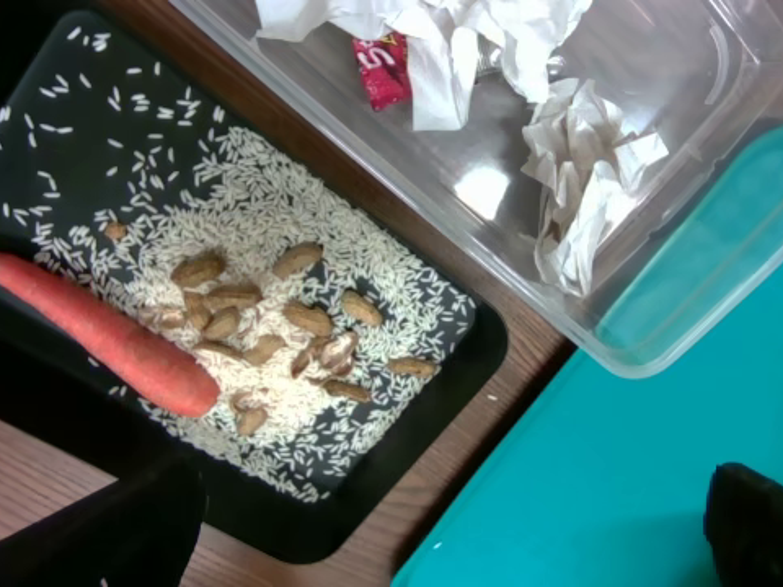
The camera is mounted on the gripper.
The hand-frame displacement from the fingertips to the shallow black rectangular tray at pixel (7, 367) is 0.23 m left, 0.08 m down and 0.15 m forward.
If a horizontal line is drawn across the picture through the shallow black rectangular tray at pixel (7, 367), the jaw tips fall below it.
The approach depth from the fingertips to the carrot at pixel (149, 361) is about 0.15 m.
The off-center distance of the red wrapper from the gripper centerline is 0.03 m left.
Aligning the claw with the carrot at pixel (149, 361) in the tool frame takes 0.16 m left and 0.08 m down.
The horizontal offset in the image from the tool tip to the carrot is 0.16 m left.
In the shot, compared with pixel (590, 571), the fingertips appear higher.
